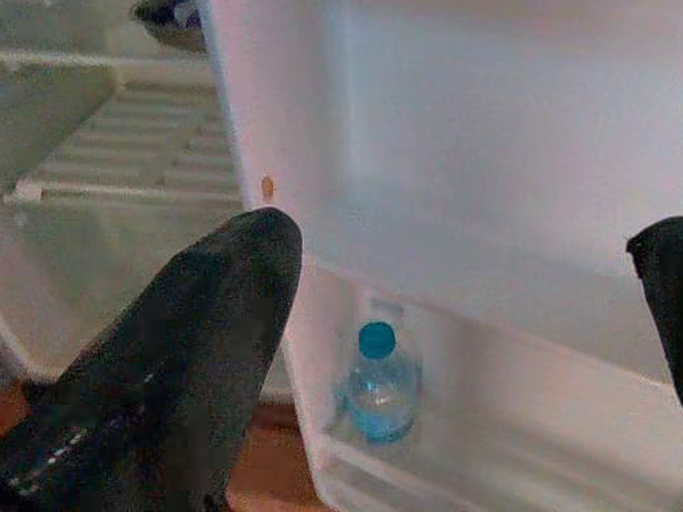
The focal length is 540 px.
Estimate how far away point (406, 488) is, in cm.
46.4
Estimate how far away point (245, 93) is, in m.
0.266
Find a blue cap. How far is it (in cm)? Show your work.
Pixel: (376, 339)
Opposite edges: (359, 340), (395, 340)
Apparent span = 395 − 359 = 36 px
Real span ≈ 2.9 cm
Distance from the camera = focal length × real span / apparent span = 540 × 2.9 / 36 = 43.5 cm
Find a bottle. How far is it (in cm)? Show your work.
Pixel: (383, 386)
Opposite edges: (347, 382), (418, 382)
Apparent span = 418 − 347 = 71 px
Real span ≈ 6.2 cm
Distance from the camera = focal length × real span / apparent span = 540 × 6.2 / 71 = 47.2 cm
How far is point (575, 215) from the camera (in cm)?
29.9
